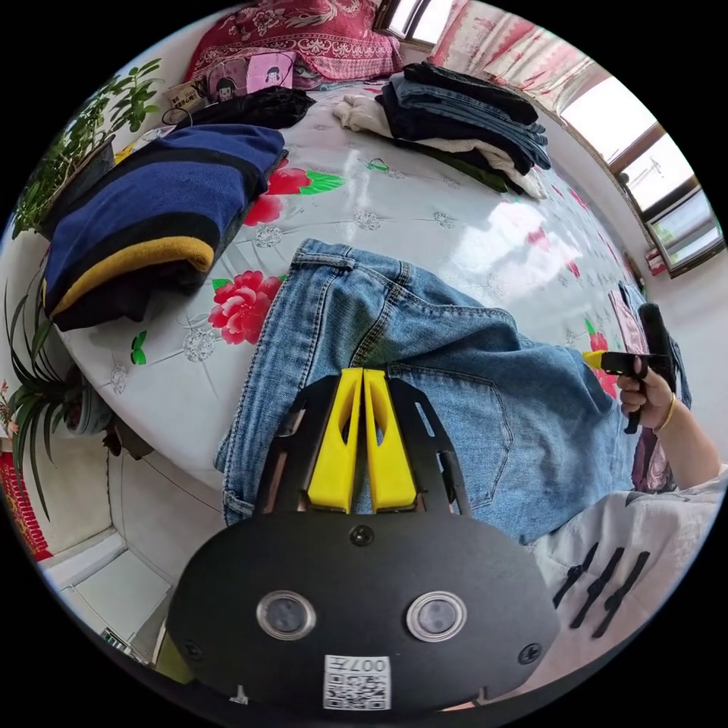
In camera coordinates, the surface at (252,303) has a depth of 21 centimetres.
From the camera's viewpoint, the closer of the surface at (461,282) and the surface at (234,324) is the surface at (234,324).
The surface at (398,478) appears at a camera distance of 7 centimetres.
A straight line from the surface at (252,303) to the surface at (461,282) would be 27 centimetres long.
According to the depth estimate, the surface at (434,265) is 27 centimetres from the camera.
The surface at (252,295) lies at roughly 21 centimetres from the camera.
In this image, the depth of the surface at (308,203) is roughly 24 centimetres.
